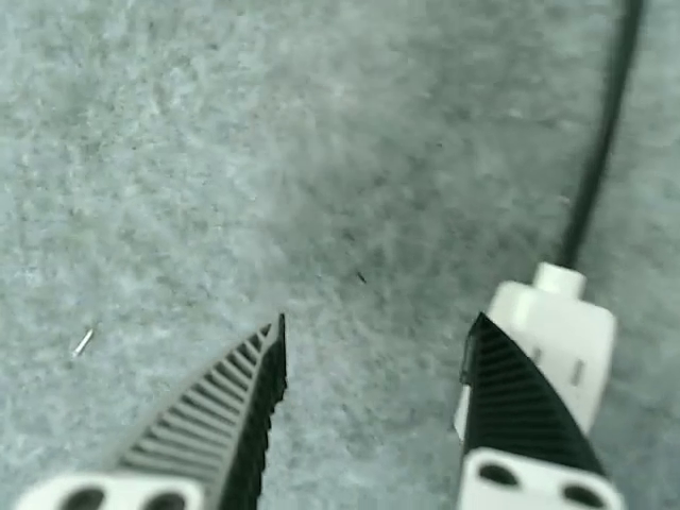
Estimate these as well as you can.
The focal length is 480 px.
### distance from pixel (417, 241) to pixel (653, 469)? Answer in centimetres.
Around 10.0 centimetres

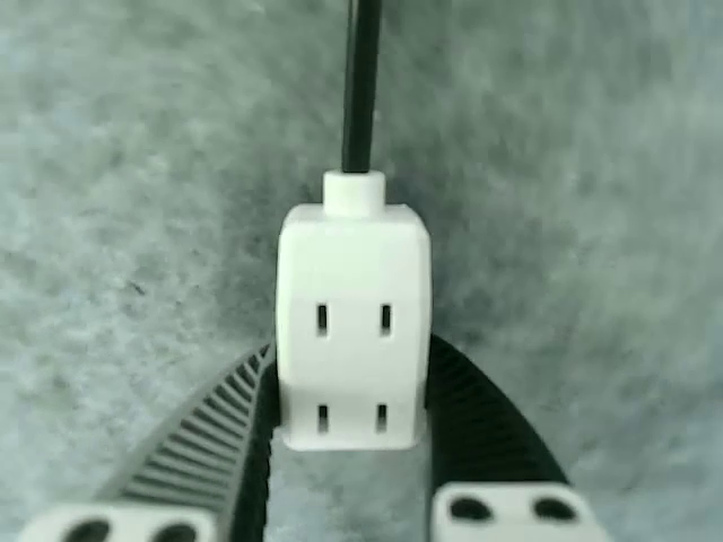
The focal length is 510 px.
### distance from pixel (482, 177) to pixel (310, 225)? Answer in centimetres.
Around 3.4 centimetres

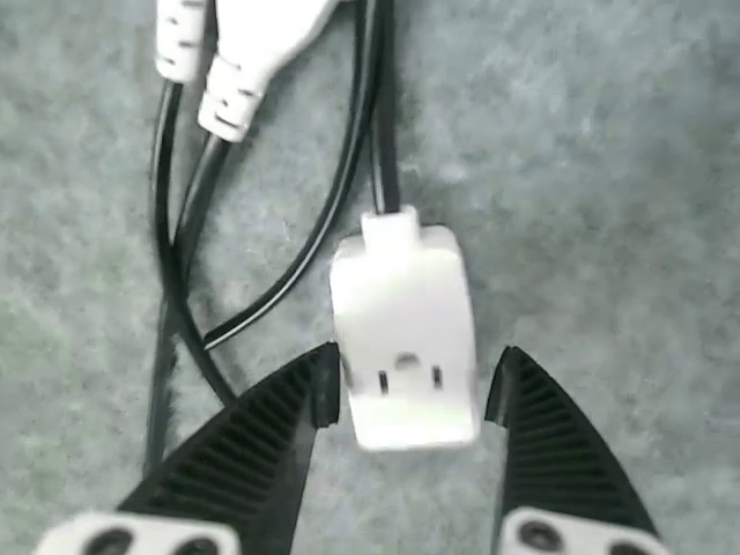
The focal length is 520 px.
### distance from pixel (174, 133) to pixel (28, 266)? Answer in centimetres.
Around 5.7 centimetres

